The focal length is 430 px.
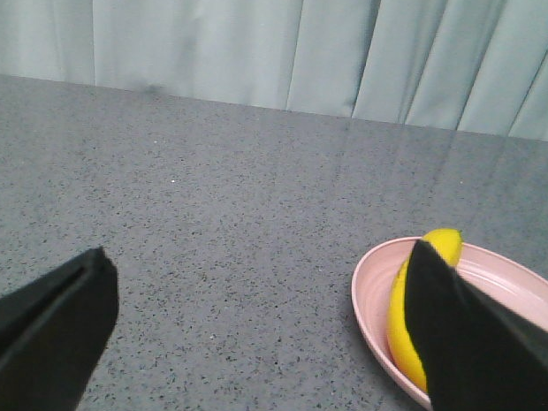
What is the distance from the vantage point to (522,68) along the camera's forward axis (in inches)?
28.13

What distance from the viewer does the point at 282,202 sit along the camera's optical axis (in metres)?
0.497

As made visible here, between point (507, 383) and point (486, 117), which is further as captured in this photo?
point (486, 117)

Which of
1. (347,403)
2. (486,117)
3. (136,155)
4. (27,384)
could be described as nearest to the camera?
(27,384)

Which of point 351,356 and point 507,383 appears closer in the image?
point 507,383

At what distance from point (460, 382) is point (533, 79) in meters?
0.797

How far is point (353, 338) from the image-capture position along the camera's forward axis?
13.39 inches

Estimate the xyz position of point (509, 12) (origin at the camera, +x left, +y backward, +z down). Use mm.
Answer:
(-366, -667, -299)

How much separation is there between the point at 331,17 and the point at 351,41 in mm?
50

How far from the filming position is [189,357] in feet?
1.010

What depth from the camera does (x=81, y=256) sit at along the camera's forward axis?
3.57 inches

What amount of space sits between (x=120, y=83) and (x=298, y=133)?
12.31 inches

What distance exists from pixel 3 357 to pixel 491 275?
1.372 feet

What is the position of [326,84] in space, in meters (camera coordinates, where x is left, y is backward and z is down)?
(-0.089, -0.724, -0.204)

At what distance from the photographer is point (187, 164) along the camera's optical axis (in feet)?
1.783

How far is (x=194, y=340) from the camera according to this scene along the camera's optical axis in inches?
12.59

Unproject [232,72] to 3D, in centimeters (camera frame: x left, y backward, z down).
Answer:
(6.8, -71.5, -22.1)

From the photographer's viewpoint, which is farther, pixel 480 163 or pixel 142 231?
pixel 480 163

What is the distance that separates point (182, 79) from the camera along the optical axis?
720 mm

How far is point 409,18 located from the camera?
668mm

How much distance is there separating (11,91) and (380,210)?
0.577 meters

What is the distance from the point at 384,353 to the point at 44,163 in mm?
418

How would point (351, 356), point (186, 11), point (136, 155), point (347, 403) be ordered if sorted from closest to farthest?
point (347, 403) → point (351, 356) → point (136, 155) → point (186, 11)
